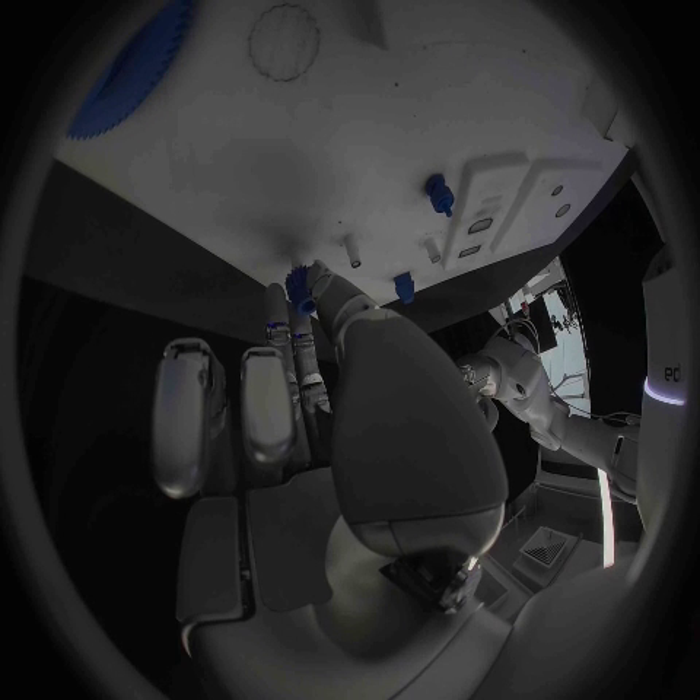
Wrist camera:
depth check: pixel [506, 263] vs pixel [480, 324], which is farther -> Pixel [480, 324]
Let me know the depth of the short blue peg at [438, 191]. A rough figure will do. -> 0.09 m
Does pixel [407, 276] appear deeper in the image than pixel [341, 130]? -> Yes
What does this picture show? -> It shows a grey robotic hand near a blue toothed part at a pale board with pegs, with another robot arm to the right.
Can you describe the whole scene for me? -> A dim, round fisheye view shows a grey robotic hand reaching toward a pale board with pegs and blue parts on it, including a toothed blue wheel at the upper left. Another robot arm is visible on the right, next to a light-coloured body with a glowing strip. The surroundings are mostly dark, with a brighter area in the background on the right.
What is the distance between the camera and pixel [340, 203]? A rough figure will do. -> 0.10 m
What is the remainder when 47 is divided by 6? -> The remainder is 5.
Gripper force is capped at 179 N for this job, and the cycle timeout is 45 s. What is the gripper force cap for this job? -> 179 N
